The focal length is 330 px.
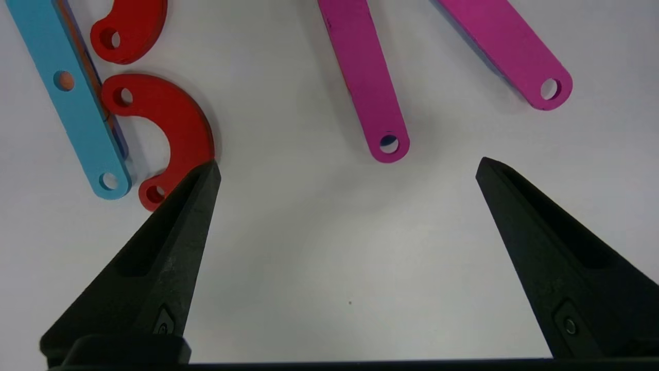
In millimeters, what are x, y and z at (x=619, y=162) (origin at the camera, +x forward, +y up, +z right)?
(171, 11, 153)

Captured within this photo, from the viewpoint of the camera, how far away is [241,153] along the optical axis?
0.574ft

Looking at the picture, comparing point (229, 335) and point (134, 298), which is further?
point (229, 335)

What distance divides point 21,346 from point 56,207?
10.4cm

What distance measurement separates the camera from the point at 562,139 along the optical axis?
16.9cm

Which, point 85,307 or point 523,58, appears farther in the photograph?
point 523,58

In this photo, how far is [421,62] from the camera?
0.527 feet

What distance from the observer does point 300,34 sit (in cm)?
15.9

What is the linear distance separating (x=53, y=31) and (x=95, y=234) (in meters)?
0.107

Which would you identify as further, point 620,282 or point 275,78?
point 275,78

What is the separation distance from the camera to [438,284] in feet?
0.634

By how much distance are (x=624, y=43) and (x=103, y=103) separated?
0.253 metres

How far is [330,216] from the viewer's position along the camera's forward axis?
183mm

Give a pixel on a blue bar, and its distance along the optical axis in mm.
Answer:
(77, 97), 157 mm

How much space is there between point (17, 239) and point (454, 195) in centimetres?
25.1

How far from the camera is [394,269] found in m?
0.191

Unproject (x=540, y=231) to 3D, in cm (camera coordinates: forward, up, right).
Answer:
(8.6, -1.3, 5.6)

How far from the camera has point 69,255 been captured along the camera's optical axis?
0.194 m
